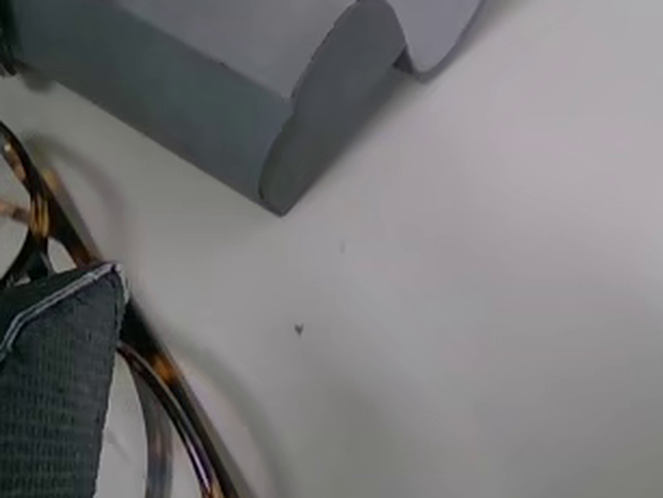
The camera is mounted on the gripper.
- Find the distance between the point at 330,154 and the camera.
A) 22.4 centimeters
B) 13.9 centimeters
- A
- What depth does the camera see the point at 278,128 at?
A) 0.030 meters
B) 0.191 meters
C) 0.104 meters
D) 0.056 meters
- B
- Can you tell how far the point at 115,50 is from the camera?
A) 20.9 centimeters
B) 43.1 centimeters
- A
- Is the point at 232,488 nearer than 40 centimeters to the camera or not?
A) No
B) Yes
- B
